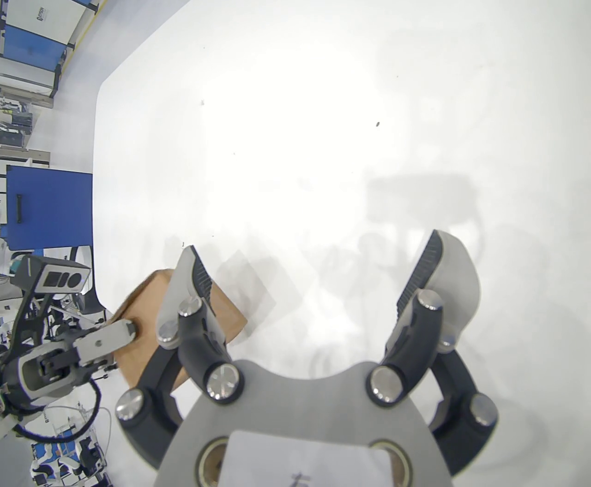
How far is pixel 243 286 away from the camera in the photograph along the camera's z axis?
0.876 ft

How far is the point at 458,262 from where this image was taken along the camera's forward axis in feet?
0.261

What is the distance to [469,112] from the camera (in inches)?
5.70

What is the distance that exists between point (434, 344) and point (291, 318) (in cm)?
18.0

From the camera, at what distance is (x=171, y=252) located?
1.173 ft

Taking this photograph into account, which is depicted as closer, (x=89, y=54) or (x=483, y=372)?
(x=483, y=372)

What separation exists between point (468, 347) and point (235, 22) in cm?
41.9

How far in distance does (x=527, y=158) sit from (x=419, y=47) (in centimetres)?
11.2

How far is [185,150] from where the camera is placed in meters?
0.328

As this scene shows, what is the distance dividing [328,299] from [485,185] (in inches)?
5.82

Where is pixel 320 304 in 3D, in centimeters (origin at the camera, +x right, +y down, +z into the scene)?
(1.9, 6.7, 21.0)

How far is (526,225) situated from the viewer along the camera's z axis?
0.131 m

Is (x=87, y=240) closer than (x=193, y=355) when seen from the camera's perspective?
No

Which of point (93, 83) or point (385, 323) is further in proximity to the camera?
point (93, 83)

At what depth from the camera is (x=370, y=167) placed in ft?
0.597

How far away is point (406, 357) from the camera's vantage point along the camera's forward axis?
2.52 inches

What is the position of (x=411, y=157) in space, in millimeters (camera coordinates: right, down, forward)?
(82, -58, 166)

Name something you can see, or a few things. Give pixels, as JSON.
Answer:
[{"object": "carton", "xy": [228, 318]}]
